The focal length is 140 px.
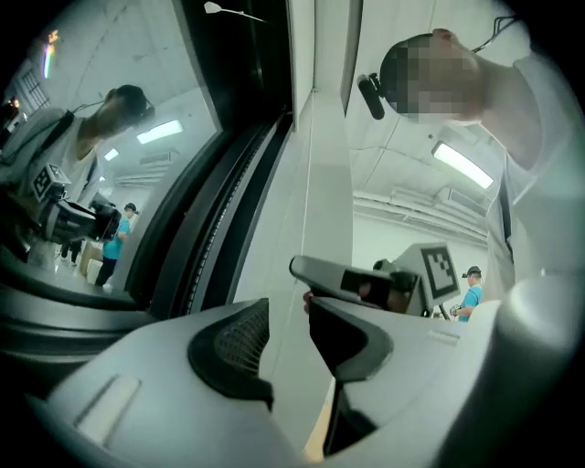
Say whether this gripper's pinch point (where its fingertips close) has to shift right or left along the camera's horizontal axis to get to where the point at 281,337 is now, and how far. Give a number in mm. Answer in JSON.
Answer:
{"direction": "left", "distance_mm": 27}

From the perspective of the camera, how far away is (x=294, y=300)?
0.839 feet

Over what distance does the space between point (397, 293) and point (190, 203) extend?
37.7 centimetres

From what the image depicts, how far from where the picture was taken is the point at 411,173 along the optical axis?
153.3cm

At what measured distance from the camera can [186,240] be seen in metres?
0.220

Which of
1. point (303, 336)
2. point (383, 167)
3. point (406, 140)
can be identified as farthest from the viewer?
point (383, 167)

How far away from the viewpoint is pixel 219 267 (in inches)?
9.83

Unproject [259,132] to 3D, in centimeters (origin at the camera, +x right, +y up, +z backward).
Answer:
(-9.6, 30.3, -35.8)

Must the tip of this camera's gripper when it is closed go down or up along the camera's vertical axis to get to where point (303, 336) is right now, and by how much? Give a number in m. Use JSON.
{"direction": "down", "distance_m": 0.147}

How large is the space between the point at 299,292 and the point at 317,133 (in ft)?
1.872

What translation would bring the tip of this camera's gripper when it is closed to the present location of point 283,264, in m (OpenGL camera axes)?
(-0.023, -0.016, -0.177)

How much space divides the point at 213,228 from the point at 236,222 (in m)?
0.057

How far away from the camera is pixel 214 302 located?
22.5cm

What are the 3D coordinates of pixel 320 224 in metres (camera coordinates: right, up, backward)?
(0.070, 0.018, -0.321)

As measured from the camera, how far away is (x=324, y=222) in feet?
1.056

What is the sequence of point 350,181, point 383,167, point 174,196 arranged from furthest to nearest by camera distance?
point 383,167, point 350,181, point 174,196

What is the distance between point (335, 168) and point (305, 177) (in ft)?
0.336

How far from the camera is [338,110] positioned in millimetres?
598

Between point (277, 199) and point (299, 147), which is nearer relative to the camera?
point (277, 199)

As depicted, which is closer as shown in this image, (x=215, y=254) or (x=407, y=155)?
(x=215, y=254)

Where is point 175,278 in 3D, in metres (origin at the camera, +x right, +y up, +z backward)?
(-0.202, -0.081, -0.192)

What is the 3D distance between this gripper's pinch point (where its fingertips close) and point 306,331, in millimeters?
184

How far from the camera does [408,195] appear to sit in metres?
1.740

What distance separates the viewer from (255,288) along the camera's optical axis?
0.267m

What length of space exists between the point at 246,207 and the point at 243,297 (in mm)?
195

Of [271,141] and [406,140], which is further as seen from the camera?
[406,140]

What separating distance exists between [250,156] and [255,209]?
13.9 centimetres
